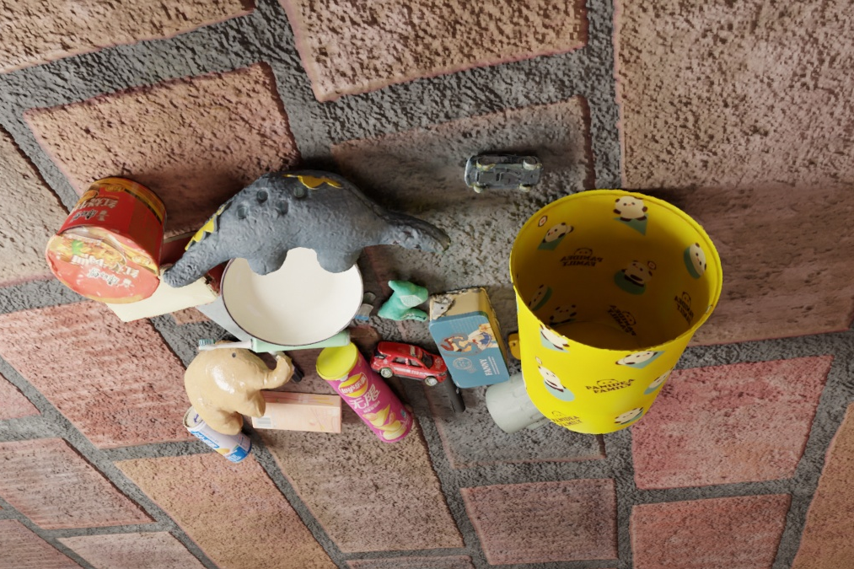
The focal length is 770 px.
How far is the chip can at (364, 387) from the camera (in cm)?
124.2
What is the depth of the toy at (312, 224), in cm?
93.5
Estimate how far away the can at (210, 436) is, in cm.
138.4
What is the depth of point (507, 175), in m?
0.884
